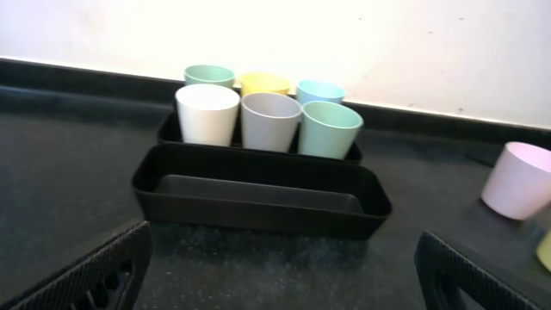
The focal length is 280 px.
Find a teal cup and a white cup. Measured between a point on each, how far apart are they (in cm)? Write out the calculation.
Teal cup: pixel (328, 140), depth ≈ 36.3 cm
White cup: pixel (207, 102), depth ≈ 38.1 cm
Gap across the image ≈ 17.0 cm
Depth gap = 38.1 - 36.3 = 1.8 cm
Distance = √(gap across the image² + depth gap²) = √(17.0² + 1.8²) = 17.1 cm
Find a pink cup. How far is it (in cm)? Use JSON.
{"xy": [517, 189], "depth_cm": 35.9}
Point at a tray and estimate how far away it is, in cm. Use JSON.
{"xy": [220, 186], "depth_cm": 34.7}
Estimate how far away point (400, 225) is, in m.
0.343
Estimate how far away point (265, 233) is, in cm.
29.8
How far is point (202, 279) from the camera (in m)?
0.243
